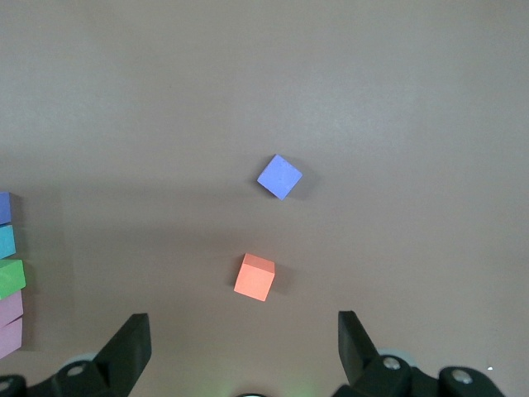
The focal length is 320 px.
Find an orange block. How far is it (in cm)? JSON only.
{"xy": [258, 270], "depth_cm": 59.9}
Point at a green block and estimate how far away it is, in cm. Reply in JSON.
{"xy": [11, 268], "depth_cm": 63.8}
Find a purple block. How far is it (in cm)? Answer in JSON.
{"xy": [279, 177], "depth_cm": 57.0}
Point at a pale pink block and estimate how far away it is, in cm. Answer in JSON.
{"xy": [15, 326], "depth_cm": 67.1}
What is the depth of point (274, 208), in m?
0.633
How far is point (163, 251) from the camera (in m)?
0.658
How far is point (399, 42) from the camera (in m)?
0.572
